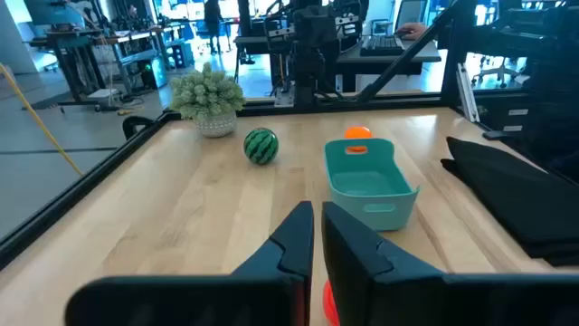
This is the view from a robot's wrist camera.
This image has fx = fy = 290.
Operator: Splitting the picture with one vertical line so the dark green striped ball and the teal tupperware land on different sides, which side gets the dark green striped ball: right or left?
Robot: left
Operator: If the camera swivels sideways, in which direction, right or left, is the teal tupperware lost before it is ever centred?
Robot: left
